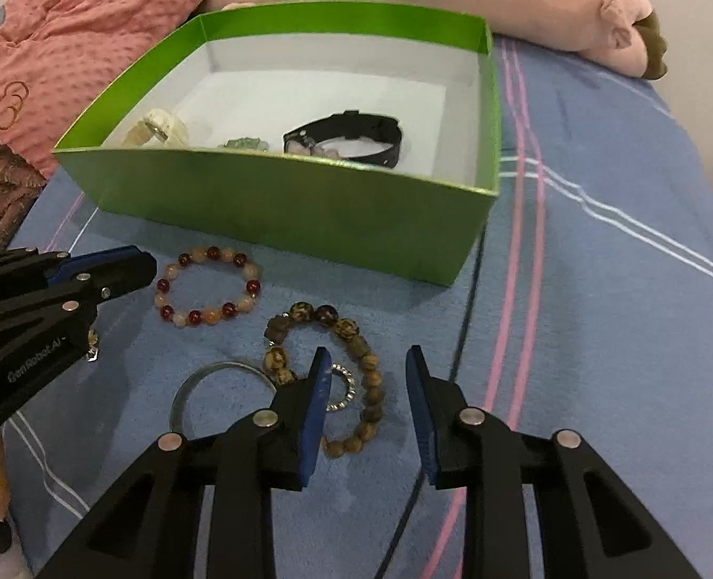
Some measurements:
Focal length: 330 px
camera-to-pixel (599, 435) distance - 0.12 meters
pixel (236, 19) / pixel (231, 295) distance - 0.26 meters
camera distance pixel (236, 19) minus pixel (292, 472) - 0.15 meters
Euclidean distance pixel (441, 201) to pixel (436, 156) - 0.11 meters
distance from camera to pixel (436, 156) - 0.20 meters
